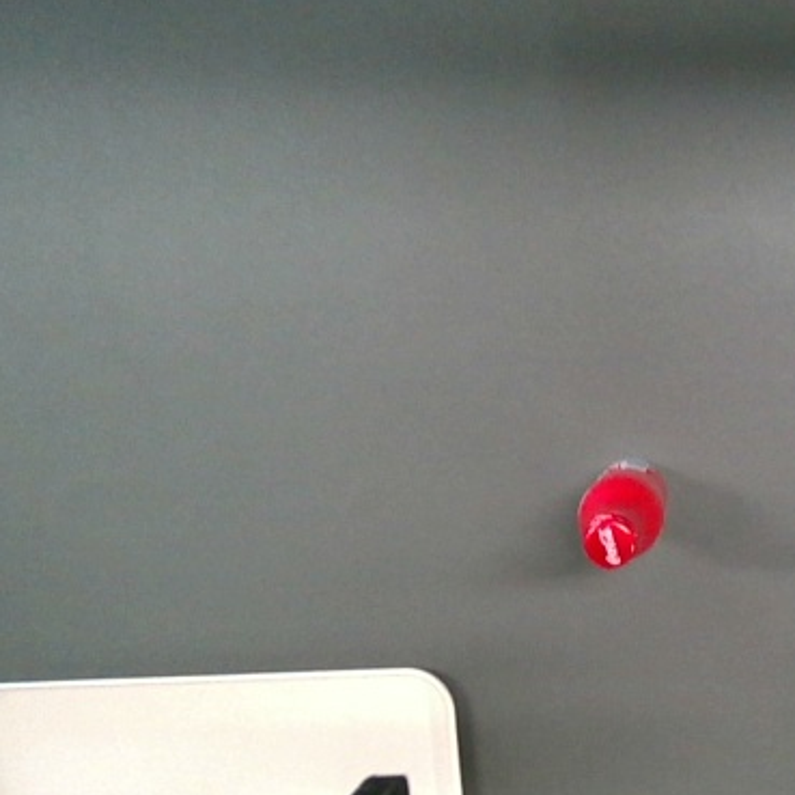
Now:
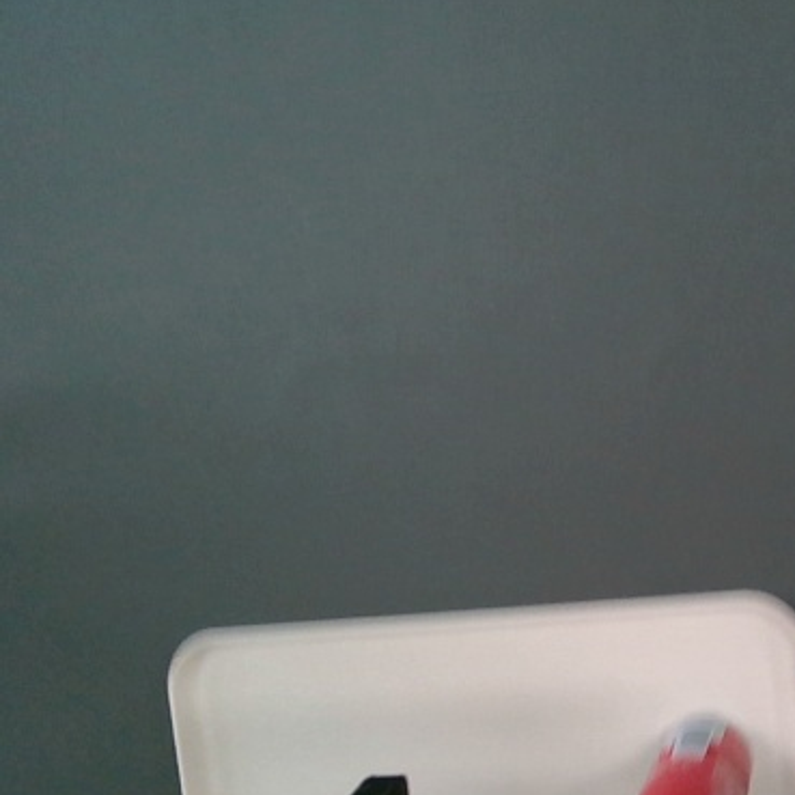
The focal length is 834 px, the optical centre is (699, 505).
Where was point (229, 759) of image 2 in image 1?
[7, 777]
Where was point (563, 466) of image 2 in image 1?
[282, 574]
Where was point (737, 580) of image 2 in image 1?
[406, 659]
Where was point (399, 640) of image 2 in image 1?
[154, 691]
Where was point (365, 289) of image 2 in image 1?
[133, 437]
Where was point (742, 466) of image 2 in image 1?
[410, 582]
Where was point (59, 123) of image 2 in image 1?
out of view
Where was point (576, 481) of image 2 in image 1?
[291, 585]
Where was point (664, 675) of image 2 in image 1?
[353, 721]
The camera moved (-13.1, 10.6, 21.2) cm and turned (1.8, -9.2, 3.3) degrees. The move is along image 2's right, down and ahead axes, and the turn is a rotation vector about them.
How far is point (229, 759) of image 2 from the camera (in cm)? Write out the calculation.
Same point in image 1: (7, 777)
Lens distortion: too large to triangulate
Depth ≈ 48.6 cm
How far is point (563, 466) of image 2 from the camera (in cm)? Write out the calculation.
Same point in image 1: (282, 574)
Lens distortion: small
With the camera's turn undone = (282, 574) rotated by (-1.8, 9.2, -3.3) degrees = (442, 614)
Shift in y = 614 − 466 = 148 px
Pixels from centre = 614 − 505 = 109 px
Depth = (focal length × move down − pixels from centre × move ahead) ÷ shift = (834 × 10.6 − 109 × 21.2) ÷ 148 = (8840.4 − 2310.8) ÷ 148 = 6529.6 ÷ 148 = 44.1 cm
